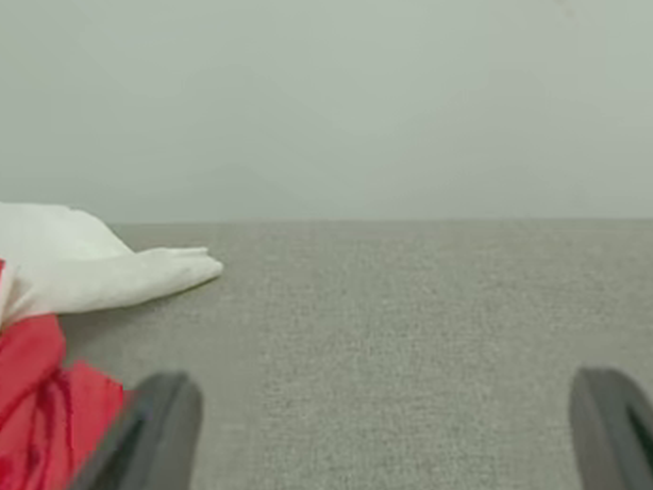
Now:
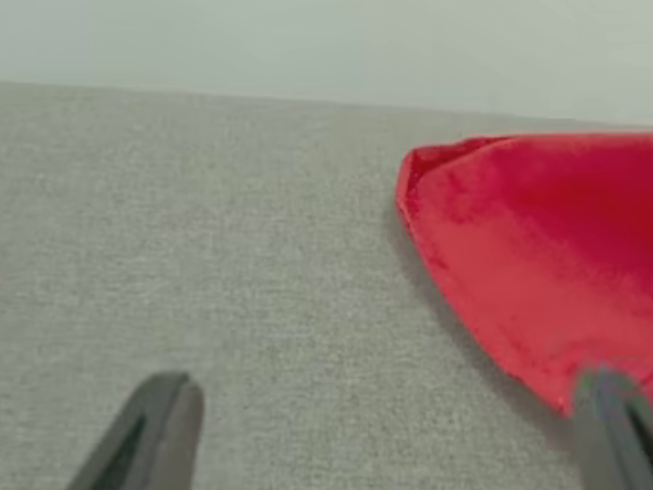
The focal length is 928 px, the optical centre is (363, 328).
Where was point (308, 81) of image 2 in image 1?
[409, 195]
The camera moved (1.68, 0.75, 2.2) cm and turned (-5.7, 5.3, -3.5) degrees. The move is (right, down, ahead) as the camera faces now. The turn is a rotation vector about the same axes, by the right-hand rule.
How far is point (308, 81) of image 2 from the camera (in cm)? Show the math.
Match in image 1: (409, 195)
Lens distortion: small
With the camera's turn undone = (409, 195) rotated by (5.7, -5.3, 3.5) degrees = (334, 100)
Shift in x = 334 − 308 = 26 px
Pixels from centre = 334 − 363 = -29 px
Depth = (focal length × move right − pixels from centre × move ahead) / shift = (928 × 1.68 − (-29) × 2.2) / 26 = (1559.04 − (-63.8)) / 26 = 1622.84 / 26 = 62.4 cm
